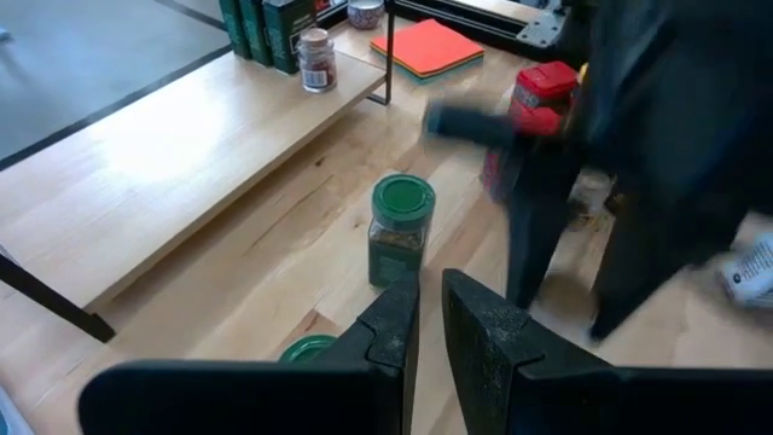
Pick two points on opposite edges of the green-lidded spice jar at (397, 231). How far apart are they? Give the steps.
Physical span ≈ 4.3 cm
Endpoints: (369, 228), (427, 235)
Apparent span = √((427 - 369)² + (235 - 228)²) = 58 px
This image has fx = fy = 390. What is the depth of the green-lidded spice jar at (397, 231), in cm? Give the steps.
Depth = focal length · physical span / apparent span = 390 · 4.3 / 58 = 28.9 cm
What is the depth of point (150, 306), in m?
0.332
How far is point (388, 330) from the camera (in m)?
0.070
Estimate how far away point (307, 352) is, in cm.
20.1
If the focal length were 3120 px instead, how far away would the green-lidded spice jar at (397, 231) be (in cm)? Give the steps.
Depth = focal length · physical span / apparent span = 3120 · 4.3 / 58 = 231.3 cm
